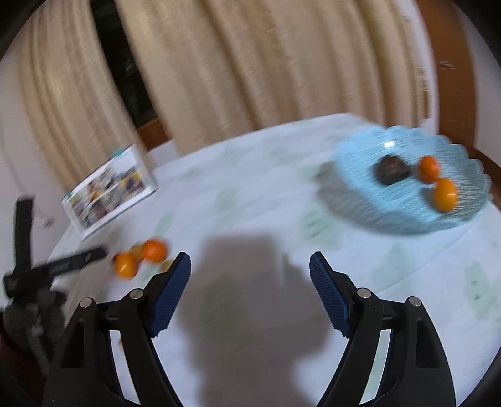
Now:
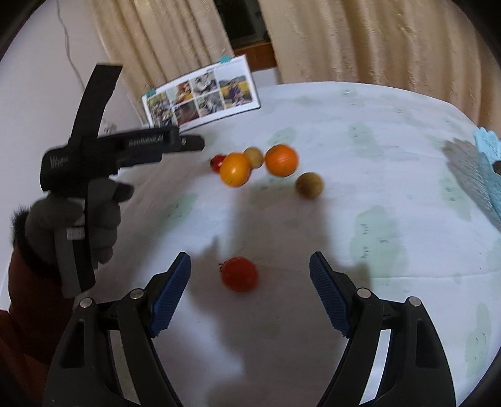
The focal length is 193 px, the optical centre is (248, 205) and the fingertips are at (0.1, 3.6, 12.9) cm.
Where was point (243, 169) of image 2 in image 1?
[130, 264]
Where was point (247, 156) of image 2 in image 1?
[132, 253]
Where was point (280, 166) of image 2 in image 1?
[151, 257]
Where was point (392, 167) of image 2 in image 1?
[247, 226]
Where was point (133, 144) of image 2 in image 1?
[52, 271]
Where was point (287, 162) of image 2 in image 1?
[155, 253]
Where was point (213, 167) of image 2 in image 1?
[114, 265]
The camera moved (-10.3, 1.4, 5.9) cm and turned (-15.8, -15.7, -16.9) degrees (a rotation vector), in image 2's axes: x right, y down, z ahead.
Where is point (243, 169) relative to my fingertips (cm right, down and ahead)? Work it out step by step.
Same point in image 1: (130, 264)
Lens distortion: too large to triangulate
Estimated depth: about 21.3 cm
Right of the camera = (x - centre x) * depth / focal length = (243 - 248) * 21.3 / 193 = -0.6 cm
Down from the camera = (y - centre y) * depth / focal length = (169 - 205) * 21.3 / 193 = -4.0 cm
Offset = (right, down, depth) - fingertips = (-0.6, -4.0, 21.3) - (0.1, 3.6, 12.9) = (-0.7, -7.6, 8.4) cm
Would the fingertips close on that exact spot? no
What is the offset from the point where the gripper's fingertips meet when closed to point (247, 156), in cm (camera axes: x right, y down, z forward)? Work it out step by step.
Same point in image 1: (132, 253)
Lens distortion: too large to triangulate
Estimated depth: about 23.5 cm
Right of the camera = (x - centre x) * depth / focal length = (247 - 248) * 23.5 / 193 = -0.1 cm
Down from the camera = (y - centre y) * depth / focal length = (156 - 205) * 23.5 / 193 = -6.0 cm
Offset = (right, down, depth) - fingertips = (-0.1, -6.0, 23.5) - (0.1, 3.6, 12.9) = (-0.2, -9.6, 10.6) cm
Would the fingertips close on that exact spot? no
